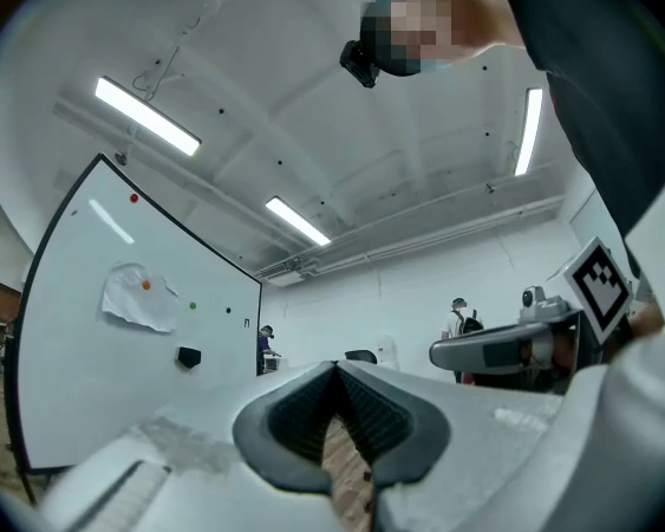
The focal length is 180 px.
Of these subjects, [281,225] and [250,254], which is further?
[250,254]

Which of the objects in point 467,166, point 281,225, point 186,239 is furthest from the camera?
point 281,225

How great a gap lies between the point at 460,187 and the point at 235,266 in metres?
3.497

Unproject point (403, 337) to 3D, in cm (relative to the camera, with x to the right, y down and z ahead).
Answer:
(133.2, 133.6, 307.4)

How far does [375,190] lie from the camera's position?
111.60 inches

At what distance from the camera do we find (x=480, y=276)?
2774 millimetres

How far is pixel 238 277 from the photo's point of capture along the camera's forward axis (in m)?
1.024

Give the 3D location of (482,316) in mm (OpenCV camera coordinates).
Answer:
(2666, 871, 2551)

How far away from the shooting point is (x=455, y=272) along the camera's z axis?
3.017 meters

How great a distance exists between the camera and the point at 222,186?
99.11 inches

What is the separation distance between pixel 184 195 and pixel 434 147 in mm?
3972

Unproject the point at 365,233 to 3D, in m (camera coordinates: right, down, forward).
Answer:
(0.660, -0.650, 3.498)

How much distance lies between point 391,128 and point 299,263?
10.267 ft

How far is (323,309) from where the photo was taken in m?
4.021

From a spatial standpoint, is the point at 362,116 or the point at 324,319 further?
the point at 324,319

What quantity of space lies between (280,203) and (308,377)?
2.277 metres

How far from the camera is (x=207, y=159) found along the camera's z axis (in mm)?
2071

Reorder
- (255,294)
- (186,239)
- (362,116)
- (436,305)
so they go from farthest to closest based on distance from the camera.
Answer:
(436,305)
(362,116)
(255,294)
(186,239)

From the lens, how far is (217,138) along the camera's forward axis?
1.861m

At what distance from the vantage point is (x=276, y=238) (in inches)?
147.68

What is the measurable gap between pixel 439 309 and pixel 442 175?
2310mm

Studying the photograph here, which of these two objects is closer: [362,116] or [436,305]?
[362,116]

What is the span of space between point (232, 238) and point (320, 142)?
109.11 inches
